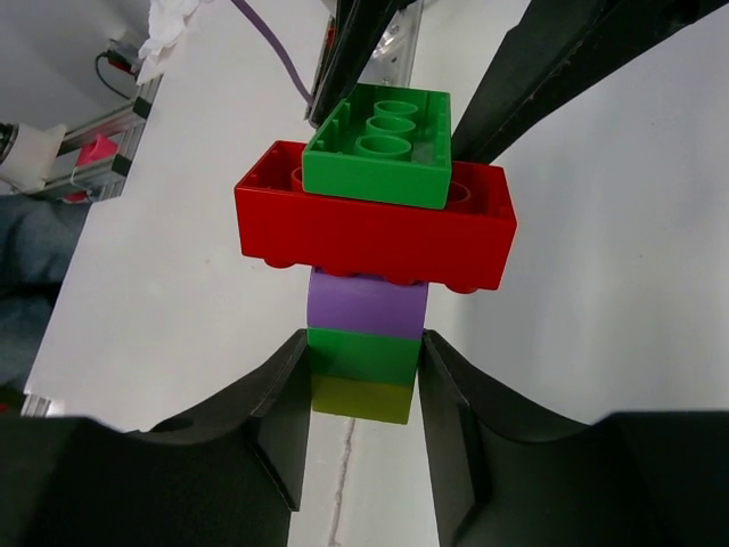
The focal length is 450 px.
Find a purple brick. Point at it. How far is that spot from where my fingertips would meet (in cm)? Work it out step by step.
Where the fingertips would meet: at (364, 344), depth: about 14.9 cm
Purple brick: at (366, 304), depth: about 12.1 cm
Forward = object depth - fingertip depth = 12.1 - 14.9 = -2.8 cm
Right of the fingertips: about 0.1 cm
Down from the fingertips: about -1.5 cm
Total distance = sqrt(forward^2 + right^2 + down^2) = sqrt((-2.8)^2 + 0.1^2 + (-1.5)^2) = 3.2 cm
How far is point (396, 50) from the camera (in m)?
0.442
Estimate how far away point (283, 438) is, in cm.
9.9
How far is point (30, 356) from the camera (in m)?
0.751
